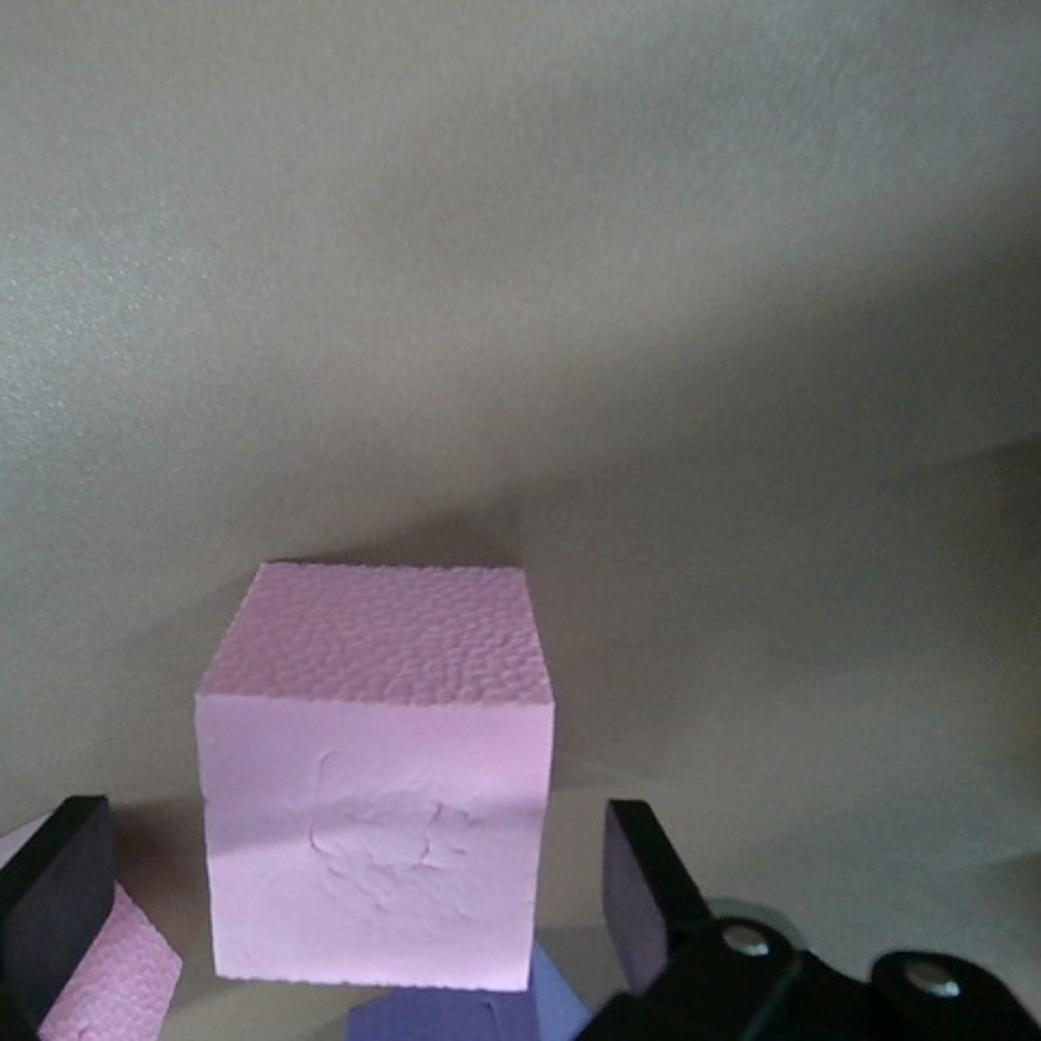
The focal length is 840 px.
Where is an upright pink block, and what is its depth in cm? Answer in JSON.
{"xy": [376, 792], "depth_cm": 14.4}
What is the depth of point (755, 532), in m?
0.19
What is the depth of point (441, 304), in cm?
17.6
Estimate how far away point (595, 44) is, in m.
0.16
